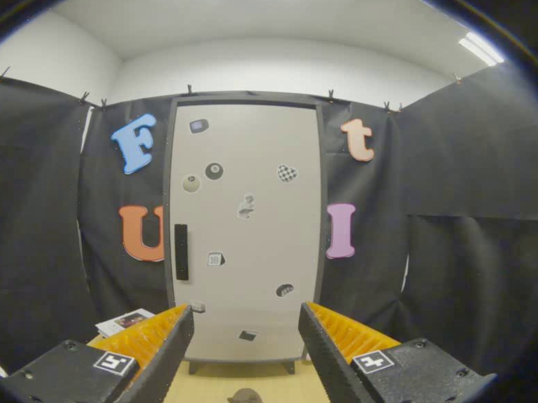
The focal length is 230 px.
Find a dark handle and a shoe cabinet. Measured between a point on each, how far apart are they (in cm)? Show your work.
Dark handle: at (181, 252), depth ≈ 51.9 cm
Shoe cabinet: at (247, 231), depth ≈ 52.2 cm
Gap across the image ≈ 16.7 cm
Depth gap = 52.2 - 51.9 = 0.3 cm
Distance = √(gap across the image² + depth gap²) = √(16.7² + 0.3²) = 16.7 cm
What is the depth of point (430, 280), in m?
0.824
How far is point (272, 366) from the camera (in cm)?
65.8
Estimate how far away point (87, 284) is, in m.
1.024
